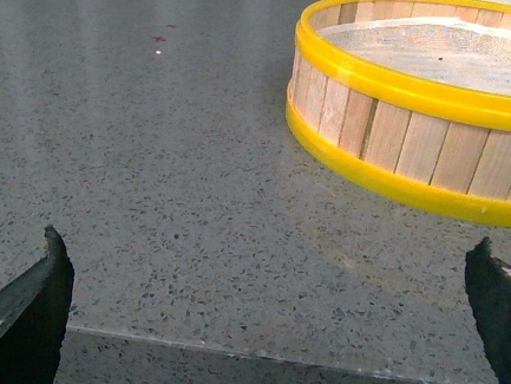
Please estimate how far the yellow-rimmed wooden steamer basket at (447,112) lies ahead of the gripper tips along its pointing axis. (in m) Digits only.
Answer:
0.121
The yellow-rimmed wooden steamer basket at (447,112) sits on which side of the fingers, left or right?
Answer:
right
